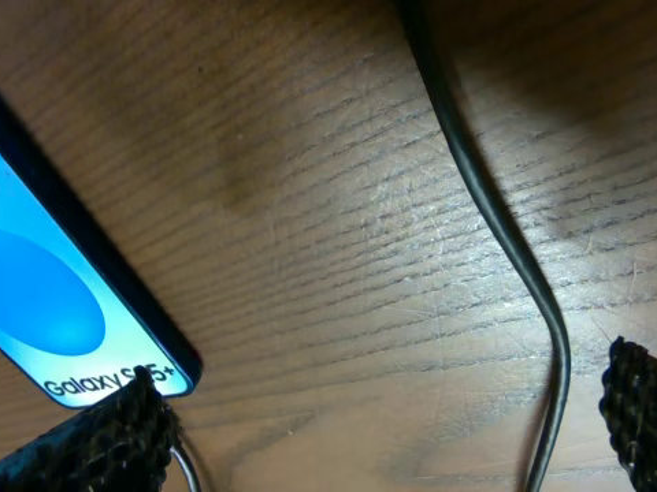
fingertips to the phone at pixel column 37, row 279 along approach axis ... 5 cm
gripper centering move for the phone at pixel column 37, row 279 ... Left by 11 cm, up by 0 cm
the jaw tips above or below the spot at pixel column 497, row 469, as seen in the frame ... Above
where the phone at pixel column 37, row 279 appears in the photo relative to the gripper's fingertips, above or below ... Above
